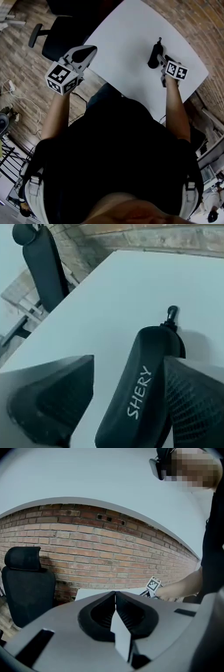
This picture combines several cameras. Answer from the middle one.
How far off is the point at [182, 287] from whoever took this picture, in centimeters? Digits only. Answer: 24
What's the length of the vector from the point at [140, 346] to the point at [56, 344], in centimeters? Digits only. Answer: 26
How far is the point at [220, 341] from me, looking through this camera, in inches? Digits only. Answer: 7
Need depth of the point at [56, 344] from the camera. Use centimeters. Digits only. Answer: 37
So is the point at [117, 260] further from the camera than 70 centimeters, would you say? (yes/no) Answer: No
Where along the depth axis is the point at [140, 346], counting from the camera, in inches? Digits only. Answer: 7
